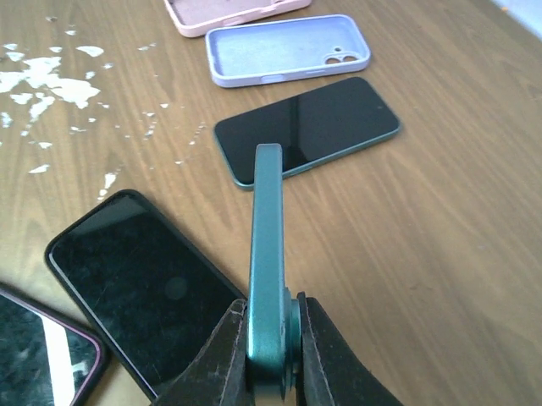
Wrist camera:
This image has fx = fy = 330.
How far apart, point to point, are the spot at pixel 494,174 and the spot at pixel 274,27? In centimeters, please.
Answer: 24.5
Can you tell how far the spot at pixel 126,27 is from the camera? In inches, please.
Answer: 13.6
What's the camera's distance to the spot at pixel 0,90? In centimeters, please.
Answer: 30.3
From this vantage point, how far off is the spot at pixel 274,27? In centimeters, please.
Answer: 33.4
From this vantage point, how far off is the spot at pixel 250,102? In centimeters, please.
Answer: 29.7
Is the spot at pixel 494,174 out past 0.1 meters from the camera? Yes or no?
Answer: Yes
